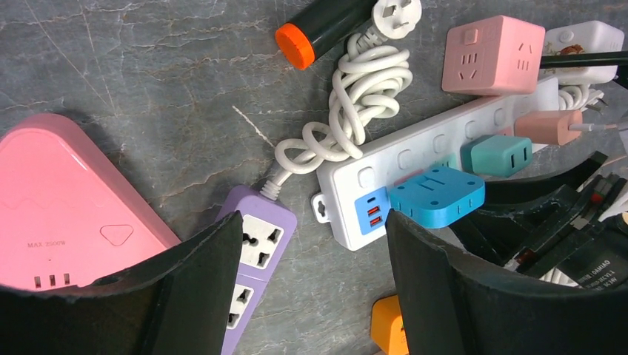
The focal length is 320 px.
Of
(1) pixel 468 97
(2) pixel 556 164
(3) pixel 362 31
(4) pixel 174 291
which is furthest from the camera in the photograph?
(2) pixel 556 164

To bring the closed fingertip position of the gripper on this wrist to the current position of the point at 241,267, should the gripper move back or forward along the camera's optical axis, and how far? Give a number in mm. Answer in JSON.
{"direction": "forward", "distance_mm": 78}

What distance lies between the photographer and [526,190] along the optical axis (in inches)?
11.07

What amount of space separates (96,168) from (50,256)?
56mm

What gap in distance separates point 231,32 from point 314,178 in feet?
0.421

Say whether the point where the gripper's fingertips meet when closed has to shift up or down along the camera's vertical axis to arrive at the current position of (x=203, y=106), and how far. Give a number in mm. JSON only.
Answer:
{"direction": "up", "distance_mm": 70}

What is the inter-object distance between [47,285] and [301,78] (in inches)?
8.25

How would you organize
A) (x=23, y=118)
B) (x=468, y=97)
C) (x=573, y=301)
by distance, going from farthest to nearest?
(x=468, y=97)
(x=23, y=118)
(x=573, y=301)

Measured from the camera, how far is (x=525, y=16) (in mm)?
356

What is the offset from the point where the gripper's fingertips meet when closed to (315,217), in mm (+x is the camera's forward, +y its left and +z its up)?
(134, 2, -15)

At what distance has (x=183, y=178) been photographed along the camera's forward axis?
0.750ft

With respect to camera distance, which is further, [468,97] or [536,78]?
[468,97]

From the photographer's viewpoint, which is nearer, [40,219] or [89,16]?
[40,219]

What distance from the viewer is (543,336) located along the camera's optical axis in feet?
0.166

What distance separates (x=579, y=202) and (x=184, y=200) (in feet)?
0.907

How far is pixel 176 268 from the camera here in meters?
0.082

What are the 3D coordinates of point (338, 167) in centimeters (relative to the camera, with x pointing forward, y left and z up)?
(24.8, -1.4, 0.9)

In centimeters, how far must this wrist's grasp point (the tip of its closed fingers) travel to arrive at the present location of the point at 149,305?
9.0

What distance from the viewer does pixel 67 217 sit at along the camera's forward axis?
0.167 meters

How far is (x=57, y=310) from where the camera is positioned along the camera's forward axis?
0.045 m

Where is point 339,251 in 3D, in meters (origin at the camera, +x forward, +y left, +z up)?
(0.302, -0.019, -0.068)

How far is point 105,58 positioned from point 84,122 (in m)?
0.042

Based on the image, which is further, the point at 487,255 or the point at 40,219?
the point at 487,255

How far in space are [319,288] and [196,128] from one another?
0.589 ft

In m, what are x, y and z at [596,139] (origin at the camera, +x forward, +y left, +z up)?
(0.474, -0.414, 0.059)

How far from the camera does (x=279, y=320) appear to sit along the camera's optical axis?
0.941ft

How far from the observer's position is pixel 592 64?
1.048 feet
